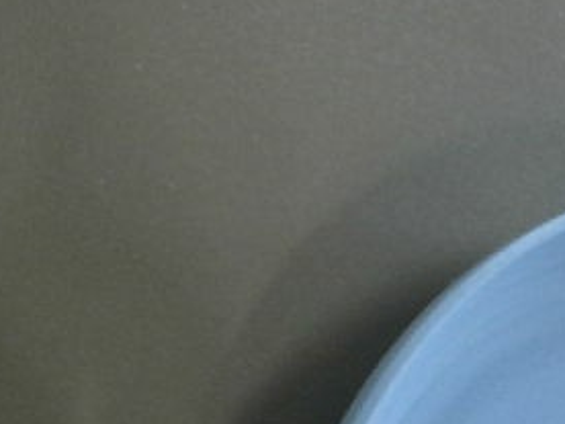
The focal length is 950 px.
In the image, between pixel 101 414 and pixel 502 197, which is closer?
pixel 101 414

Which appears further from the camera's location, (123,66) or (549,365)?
(549,365)

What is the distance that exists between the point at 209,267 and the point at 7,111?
1.85 inches

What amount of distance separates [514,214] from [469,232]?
0.51 inches

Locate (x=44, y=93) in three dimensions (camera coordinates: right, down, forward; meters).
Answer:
(-0.042, -0.021, 0.168)

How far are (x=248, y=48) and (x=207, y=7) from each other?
0.011m

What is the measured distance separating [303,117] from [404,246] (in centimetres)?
3.5

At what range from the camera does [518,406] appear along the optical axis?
20.7cm

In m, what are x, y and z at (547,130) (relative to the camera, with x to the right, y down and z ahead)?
(0.060, -0.019, 0.219)

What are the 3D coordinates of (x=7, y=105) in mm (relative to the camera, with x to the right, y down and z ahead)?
(-48, -19, 166)

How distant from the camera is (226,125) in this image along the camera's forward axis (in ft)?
0.603

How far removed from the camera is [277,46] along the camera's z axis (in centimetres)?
19.0

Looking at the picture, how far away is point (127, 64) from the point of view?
0.577ft

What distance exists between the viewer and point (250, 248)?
185mm

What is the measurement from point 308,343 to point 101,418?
4.4cm

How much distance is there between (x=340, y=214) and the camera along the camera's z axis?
19.4cm

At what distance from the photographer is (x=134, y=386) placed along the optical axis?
0.173 metres

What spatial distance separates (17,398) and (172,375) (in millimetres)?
29

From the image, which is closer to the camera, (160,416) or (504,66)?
(160,416)

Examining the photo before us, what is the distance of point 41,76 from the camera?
0.169 meters

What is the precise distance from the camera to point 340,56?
196 mm
